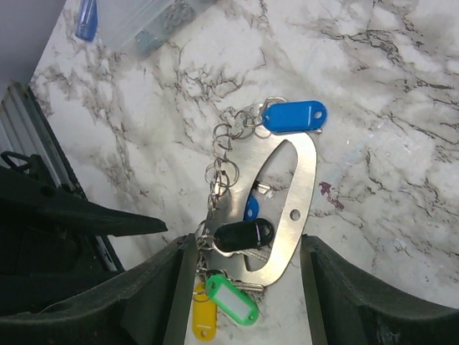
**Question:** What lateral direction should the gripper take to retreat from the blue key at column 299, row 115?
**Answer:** left

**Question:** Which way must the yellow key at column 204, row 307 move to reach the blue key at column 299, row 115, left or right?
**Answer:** right

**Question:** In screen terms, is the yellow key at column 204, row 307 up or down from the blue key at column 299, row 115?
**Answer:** down

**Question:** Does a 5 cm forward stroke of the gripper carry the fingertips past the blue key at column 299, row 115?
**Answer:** no

